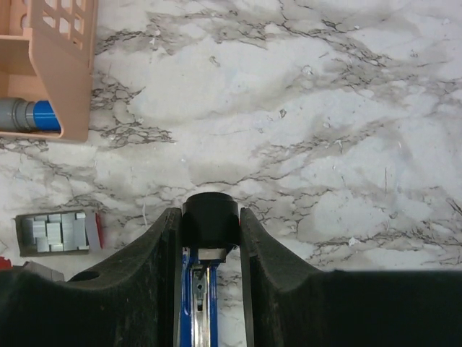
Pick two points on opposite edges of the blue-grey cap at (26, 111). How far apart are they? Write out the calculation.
True size ≈ 2.7 cm
Edges: (26, 100), (26, 131)
Size in the image = 131 − 100 = 31 px
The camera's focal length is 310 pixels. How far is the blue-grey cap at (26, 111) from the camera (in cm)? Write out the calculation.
Depth = focal length × true size / size in the image = 310 × 2.7 / 31 = 27.0 cm
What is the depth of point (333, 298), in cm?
3.2
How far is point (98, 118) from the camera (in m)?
0.296
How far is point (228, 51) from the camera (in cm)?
29.0
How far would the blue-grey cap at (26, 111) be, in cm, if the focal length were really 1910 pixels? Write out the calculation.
Depth = focal length × true size / size in the image = 1910 × 2.7 / 31 = 166.4 cm
